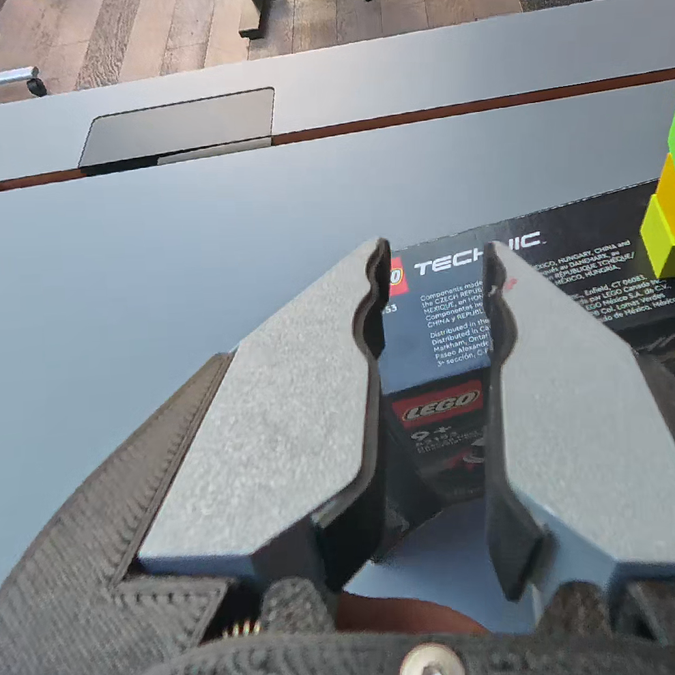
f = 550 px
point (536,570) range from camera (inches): 2.8
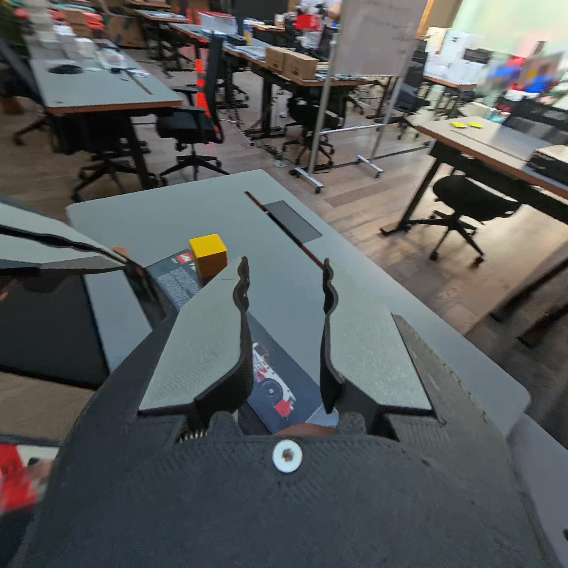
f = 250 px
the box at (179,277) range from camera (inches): 13.8
